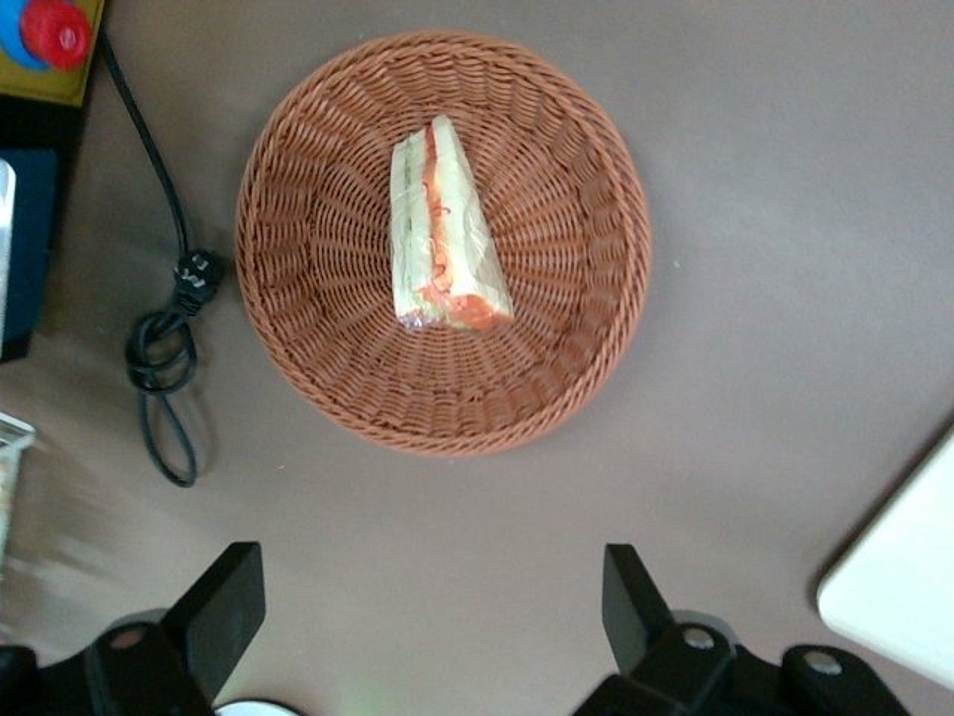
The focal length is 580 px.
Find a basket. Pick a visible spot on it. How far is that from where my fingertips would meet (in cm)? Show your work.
Where the fingertips would meet: at (438, 551), depth ≈ 16.3 cm
Basket: at (596, 240), depth ≈ 41.9 cm
Forward = object depth − fingertip depth = 41.9 − 16.3 = 25.6 cm
Right of the fingertips ≈ 9.6 cm
Down from the fingertips ≈ -14.3 cm
Total distance = √(forward² + right² + down²) = √(25.6² + 9.6² + (-14.3)²) = 30.9 cm
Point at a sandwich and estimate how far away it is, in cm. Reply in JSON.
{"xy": [441, 231], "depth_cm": 35.2}
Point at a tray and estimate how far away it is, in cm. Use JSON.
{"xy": [901, 582], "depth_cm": 49.0}
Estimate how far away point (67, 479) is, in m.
0.57
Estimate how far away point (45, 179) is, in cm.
43.7
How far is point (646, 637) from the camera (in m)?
0.11
